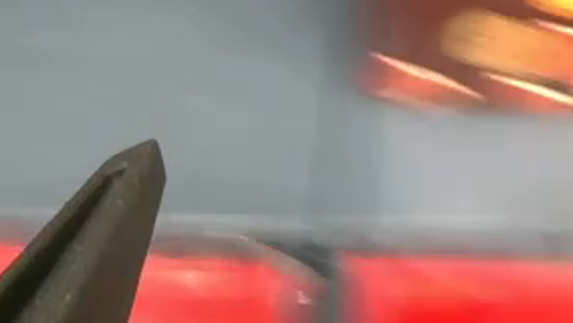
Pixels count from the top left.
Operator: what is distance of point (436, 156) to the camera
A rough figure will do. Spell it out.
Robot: Seven inches.
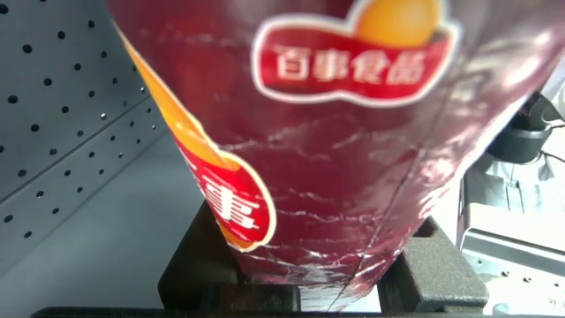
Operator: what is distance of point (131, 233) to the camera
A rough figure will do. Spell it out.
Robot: Ten inches.
